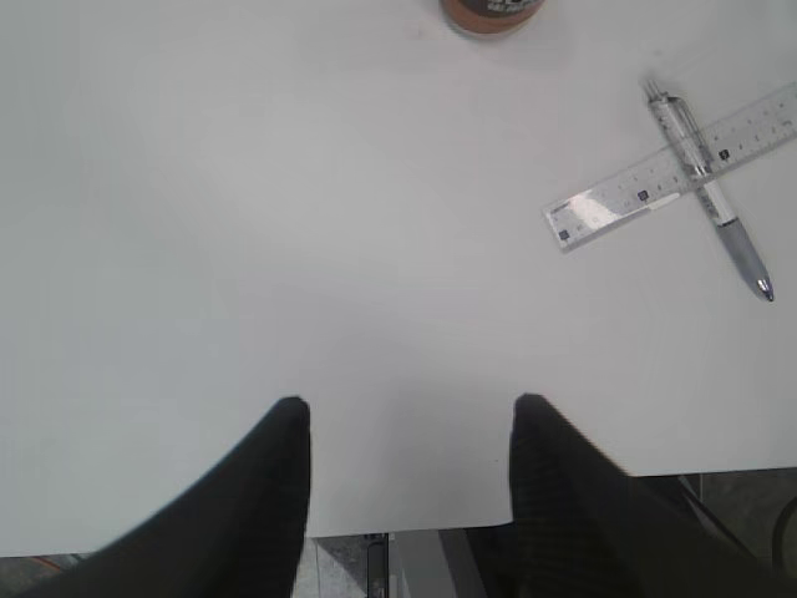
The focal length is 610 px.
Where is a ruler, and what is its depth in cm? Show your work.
Location: (749, 133)
Edge pixels: (668, 146), (690, 189)
Apparent span = √((690 - 668)² + (189 - 146)²) = 48 px
True span ≈ 2.8 cm
Distance = focal length · true span / apparent span = 610 · 2.8 / 48 = 35.6 cm
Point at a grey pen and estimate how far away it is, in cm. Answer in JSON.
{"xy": [670, 111], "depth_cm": 35.1}
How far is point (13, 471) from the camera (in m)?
0.35
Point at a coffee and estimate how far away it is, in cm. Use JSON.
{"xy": [477, 18], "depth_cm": 31.7}
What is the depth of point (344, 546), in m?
1.06
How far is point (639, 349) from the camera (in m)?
0.37
